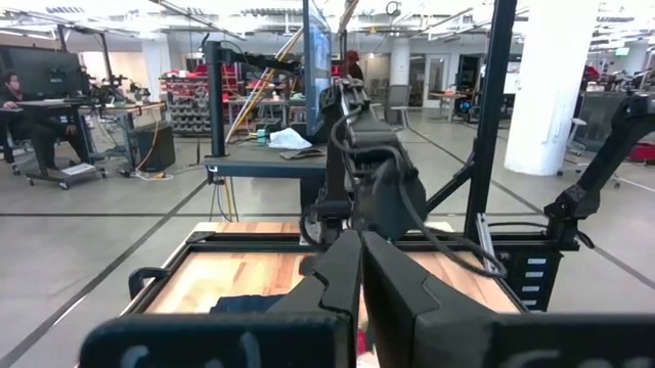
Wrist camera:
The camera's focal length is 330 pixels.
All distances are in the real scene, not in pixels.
The spot at pixel x=55, y=207 and the spot at pixel x=69, y=147 are 166 centimetres apart.
Straight-line distance, the spot at pixel x=479, y=49 to the spot at pixel x=609, y=258: 347 centimetres.
Depth comparison of the spot at pixel x=631, y=177 and the spot at pixel x=609, y=258: the farther is the spot at pixel x=631, y=177.
In this photo, of the spot at pixel x=145, y=50 and the spot at pixel x=293, y=320, the one closer to the camera is the spot at pixel x=293, y=320.
